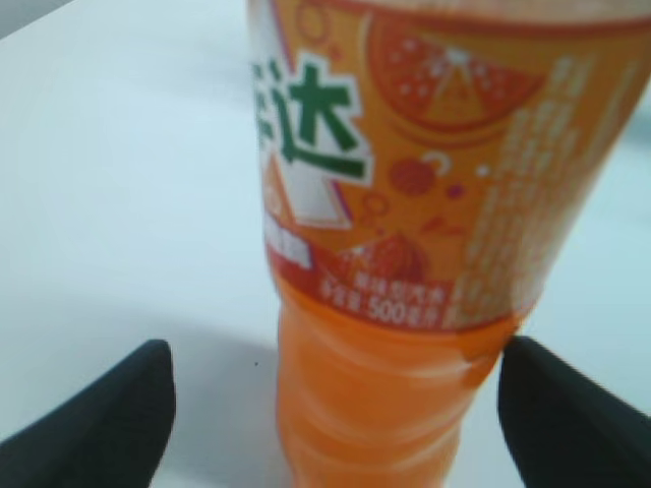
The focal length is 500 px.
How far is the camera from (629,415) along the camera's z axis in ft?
0.279

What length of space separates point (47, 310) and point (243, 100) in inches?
7.67

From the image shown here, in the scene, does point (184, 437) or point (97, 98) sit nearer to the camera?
point (184, 437)

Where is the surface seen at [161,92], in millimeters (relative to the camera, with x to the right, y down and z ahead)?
(-116, -96, 348)

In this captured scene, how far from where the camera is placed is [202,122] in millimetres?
329

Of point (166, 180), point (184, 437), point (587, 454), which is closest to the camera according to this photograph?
point (587, 454)

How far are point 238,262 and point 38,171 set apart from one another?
12.7 cm

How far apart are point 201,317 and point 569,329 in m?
0.166

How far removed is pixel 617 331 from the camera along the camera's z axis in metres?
0.231

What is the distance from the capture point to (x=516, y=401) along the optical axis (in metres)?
0.110

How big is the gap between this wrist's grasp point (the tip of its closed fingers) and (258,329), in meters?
0.111

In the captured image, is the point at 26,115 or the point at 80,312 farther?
the point at 26,115

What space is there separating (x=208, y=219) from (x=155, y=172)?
0.049 m

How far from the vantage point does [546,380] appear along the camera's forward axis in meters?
0.096

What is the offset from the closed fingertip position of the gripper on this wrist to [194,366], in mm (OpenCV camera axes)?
(-58, 24, 88)

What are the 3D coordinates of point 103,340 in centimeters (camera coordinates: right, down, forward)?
(-9.5, 4.6, 21.2)

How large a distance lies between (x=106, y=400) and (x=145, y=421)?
0.052ft

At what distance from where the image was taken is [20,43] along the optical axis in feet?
1.199

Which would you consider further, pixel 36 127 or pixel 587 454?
pixel 36 127

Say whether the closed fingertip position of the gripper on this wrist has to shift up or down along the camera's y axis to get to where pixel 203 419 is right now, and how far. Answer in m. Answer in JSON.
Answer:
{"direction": "down", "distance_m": 0.040}

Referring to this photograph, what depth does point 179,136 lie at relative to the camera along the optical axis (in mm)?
316

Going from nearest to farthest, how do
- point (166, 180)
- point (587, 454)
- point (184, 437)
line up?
1. point (587, 454)
2. point (184, 437)
3. point (166, 180)

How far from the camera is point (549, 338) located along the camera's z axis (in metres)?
0.223

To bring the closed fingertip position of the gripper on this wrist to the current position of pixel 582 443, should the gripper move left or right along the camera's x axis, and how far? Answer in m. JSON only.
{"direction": "right", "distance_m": 0.041}

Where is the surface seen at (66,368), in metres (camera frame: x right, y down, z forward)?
(-0.105, 0.055, 0.202)

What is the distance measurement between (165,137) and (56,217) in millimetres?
85

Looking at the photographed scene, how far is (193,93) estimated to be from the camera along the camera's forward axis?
0.352m
